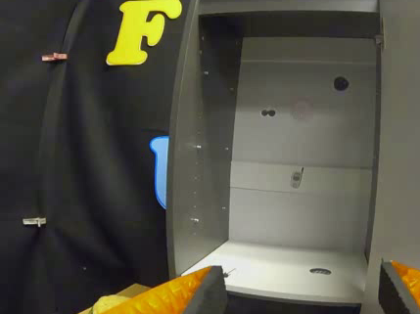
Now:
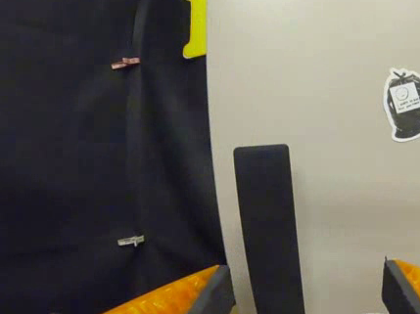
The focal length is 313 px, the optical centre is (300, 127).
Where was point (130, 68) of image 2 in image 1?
[57, 63]
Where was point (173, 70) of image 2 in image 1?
[94, 72]
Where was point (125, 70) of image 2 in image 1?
[52, 64]
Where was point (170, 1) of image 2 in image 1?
[106, 7]
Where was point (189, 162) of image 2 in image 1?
[93, 157]
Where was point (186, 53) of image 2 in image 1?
[110, 59]
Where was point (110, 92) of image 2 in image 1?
[36, 82]
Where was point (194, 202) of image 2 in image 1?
[93, 193]
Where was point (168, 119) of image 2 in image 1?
[82, 116]
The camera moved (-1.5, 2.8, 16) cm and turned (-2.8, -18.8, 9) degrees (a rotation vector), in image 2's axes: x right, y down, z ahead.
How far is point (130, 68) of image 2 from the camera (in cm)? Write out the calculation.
Same point in image 1: (57, 63)
Lens distortion: too large to triangulate
Depth by eye ≈ 88.4 cm
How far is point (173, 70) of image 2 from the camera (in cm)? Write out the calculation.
Same point in image 1: (94, 72)
Lens distortion: too large to triangulate
Depth by eye ≈ 85.0 cm
